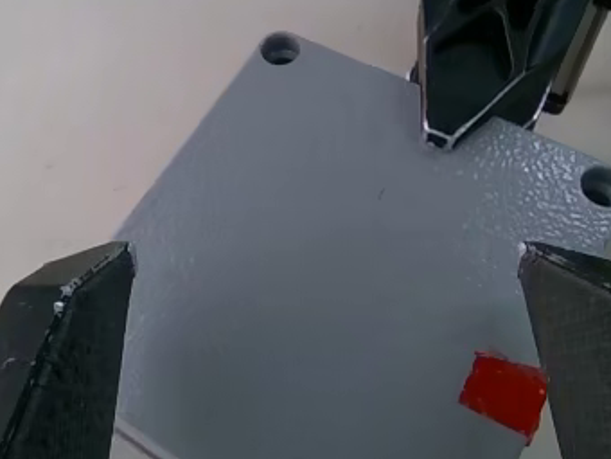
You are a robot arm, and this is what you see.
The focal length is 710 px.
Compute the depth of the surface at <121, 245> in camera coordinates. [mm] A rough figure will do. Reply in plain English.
Estimated at 93 mm.
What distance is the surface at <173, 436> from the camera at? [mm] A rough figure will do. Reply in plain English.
Somewhere near 104 mm.
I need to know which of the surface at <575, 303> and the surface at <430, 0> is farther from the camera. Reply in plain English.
It would be the surface at <430, 0>.
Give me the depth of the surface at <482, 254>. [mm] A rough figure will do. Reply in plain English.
Maybe 119 mm.
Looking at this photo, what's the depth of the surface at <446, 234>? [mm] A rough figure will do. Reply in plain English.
Estimated at 121 mm.
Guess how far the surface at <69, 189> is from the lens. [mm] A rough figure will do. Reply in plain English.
Estimated at 187 mm.
